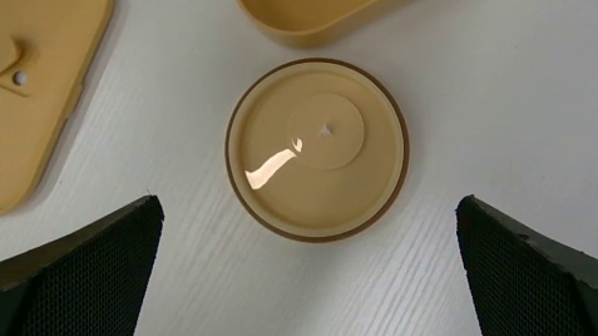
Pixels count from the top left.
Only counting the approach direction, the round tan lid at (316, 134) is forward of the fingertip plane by 11.2 cm.
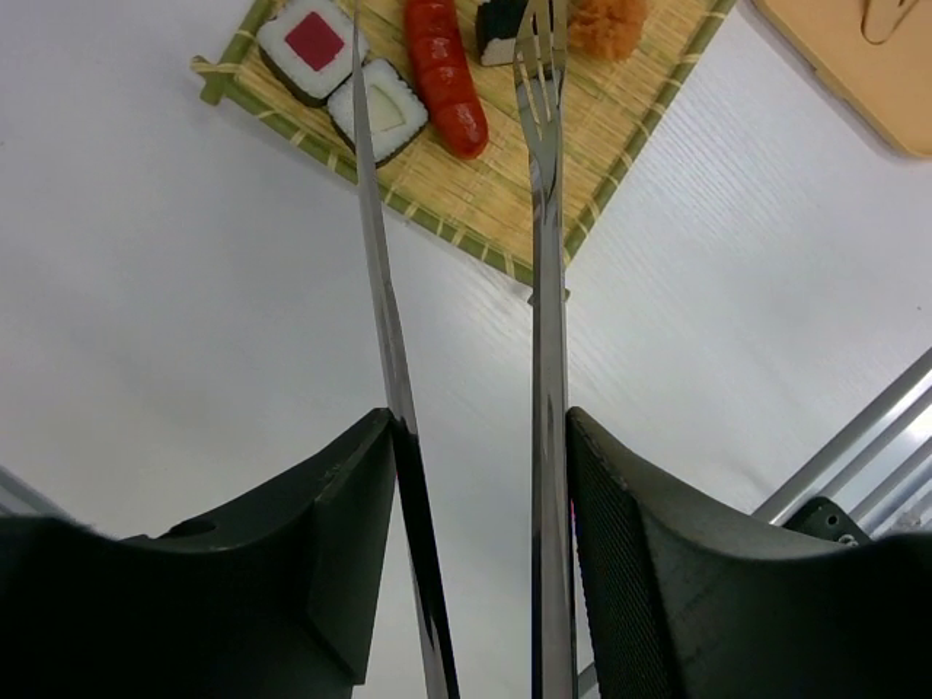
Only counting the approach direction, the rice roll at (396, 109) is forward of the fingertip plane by 19.4 cm.
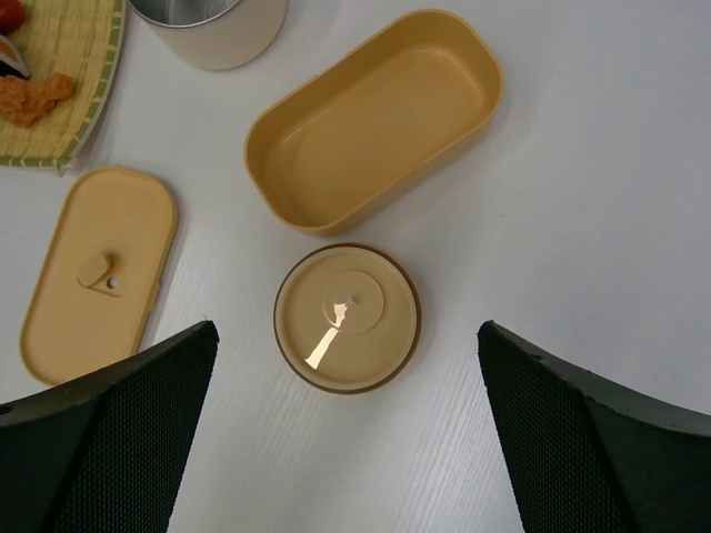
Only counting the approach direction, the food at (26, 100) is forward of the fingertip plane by 26.1 cm.
